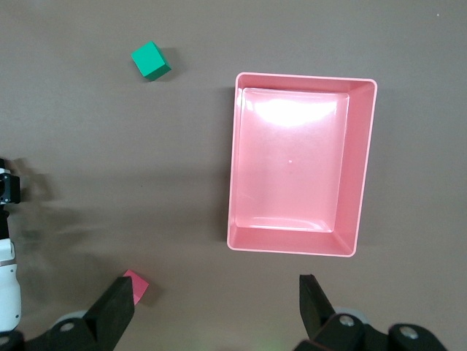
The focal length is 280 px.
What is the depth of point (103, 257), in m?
0.656
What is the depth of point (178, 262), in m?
0.651
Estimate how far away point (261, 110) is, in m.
0.587
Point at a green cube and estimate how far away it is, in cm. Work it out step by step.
Location: (150, 60)
Endpoints: (138, 69), (163, 54)
Span in pixels = √((163 − 138)² + (69 − 54)²) = 29 px
Actual span ≈ 5.4 cm
Depth = focal length × actual span ÷ span in pixels = 280 × 5.4 ÷ 29 = 52.1 cm
